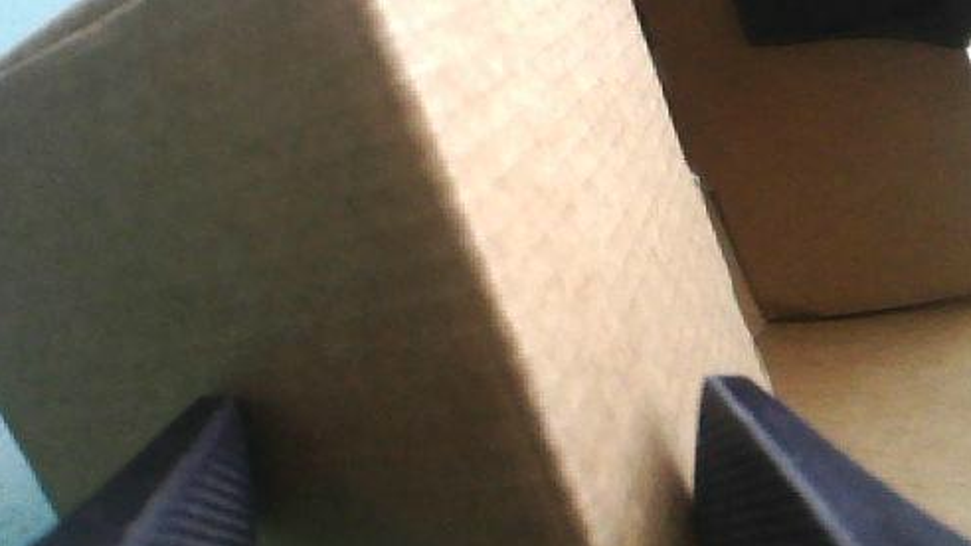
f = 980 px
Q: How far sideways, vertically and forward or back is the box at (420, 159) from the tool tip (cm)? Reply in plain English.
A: Should be 0.6 centimeters to the left, 4.3 centimeters up and 1.3 centimeters back.
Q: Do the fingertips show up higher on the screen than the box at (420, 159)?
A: No.
